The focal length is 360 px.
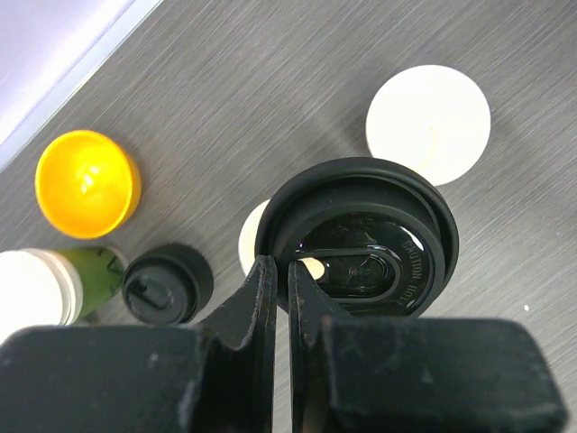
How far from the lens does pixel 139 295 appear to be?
36.9cm

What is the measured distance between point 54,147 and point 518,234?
489 millimetres

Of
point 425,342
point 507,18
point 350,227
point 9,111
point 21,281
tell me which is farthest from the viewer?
point 9,111

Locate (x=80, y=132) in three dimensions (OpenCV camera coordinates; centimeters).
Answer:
(-21.2, -8.8, 35.7)

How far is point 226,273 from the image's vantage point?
1.345 feet

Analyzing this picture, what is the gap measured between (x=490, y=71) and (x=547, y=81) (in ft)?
0.18

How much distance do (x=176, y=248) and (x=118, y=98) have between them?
0.19 m

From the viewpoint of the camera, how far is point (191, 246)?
41.3 centimetres

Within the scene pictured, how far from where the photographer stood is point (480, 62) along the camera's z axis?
0.35 meters

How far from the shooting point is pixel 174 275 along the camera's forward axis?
1.182 feet

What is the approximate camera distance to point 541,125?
1.142 ft

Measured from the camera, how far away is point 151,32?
0.40 metres

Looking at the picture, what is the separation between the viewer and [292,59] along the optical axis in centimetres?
37.9

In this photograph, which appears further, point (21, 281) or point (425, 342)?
point (21, 281)

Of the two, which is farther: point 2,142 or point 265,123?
point 2,142

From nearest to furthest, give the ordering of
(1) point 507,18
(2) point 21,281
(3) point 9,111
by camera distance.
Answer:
1. (2) point 21,281
2. (1) point 507,18
3. (3) point 9,111

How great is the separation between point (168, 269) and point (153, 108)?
187 mm

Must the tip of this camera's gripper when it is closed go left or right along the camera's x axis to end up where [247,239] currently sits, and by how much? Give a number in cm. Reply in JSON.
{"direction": "left", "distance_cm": 3.1}

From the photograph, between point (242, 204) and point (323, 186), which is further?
point (242, 204)

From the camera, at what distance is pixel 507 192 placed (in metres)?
0.36

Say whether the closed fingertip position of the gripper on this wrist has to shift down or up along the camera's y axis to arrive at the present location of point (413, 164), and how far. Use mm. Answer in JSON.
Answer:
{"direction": "up", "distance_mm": 59}

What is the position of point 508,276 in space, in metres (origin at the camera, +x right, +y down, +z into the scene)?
(0.227, 0.060, 0.364)

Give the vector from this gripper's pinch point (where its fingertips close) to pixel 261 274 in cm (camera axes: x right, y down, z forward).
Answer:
(-0.6, 0.1, -3.1)

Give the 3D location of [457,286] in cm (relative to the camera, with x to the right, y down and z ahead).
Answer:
(17.8, 7.2, 37.3)

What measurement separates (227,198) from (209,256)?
0.235 ft

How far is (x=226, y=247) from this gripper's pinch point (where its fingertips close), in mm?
267

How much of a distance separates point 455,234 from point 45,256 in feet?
1.11
